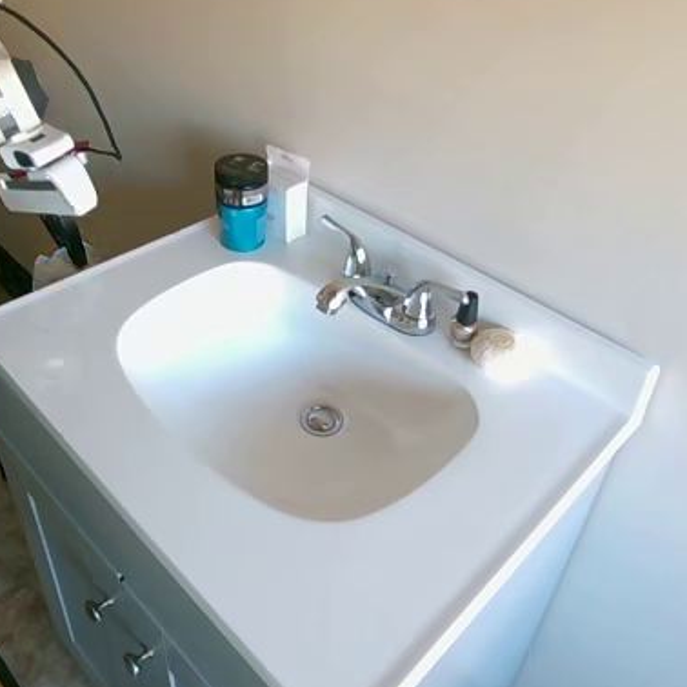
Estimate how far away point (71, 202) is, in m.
0.933
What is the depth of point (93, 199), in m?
0.954
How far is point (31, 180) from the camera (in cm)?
97.6
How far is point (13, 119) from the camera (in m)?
0.838
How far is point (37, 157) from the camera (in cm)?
90.4
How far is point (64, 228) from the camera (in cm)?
101.4
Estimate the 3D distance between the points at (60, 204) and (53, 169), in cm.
5.7
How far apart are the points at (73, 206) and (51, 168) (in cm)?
5.6
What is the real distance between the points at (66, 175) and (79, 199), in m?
0.035
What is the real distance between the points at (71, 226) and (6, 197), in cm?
11.5
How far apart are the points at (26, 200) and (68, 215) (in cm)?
6.4
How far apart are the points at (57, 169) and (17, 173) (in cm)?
8.0
